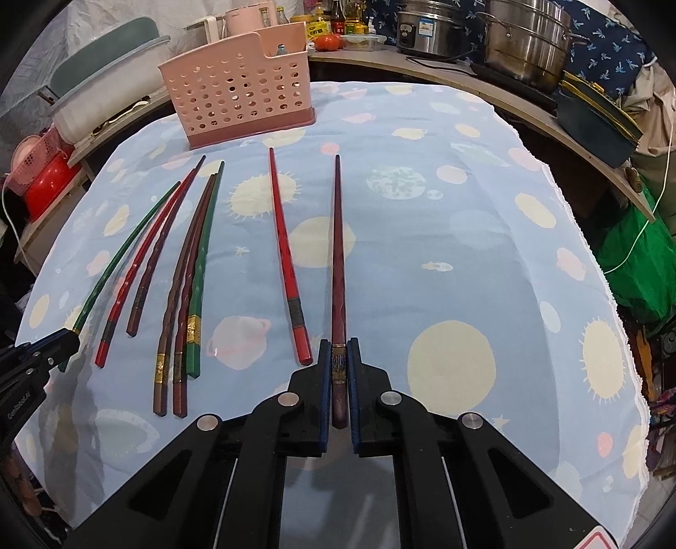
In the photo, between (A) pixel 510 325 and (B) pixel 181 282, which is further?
(B) pixel 181 282

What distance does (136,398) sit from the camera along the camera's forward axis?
0.407 ft

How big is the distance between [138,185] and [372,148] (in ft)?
1.030

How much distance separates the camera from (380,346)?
14.0cm

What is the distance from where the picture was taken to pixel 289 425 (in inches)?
2.52

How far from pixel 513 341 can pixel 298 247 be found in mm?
157

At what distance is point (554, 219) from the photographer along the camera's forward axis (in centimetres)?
18.8

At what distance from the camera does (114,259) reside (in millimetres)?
186

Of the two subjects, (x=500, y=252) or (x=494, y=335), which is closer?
(x=494, y=335)

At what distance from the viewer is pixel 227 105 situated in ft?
0.831

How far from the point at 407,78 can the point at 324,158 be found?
1.757 ft

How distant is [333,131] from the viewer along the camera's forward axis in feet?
0.908

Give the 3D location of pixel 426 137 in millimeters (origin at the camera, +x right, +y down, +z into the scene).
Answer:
(100, -171, 260)

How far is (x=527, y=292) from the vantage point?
0.475ft

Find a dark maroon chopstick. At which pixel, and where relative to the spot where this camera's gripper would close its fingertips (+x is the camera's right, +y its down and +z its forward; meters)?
(338, 253), offset (-0.002, -0.057, 0.045)

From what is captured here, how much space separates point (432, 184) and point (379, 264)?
0.103 metres

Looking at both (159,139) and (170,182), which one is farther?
(159,139)

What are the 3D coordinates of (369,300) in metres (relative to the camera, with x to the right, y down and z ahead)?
(0.018, 0.010, 0.157)
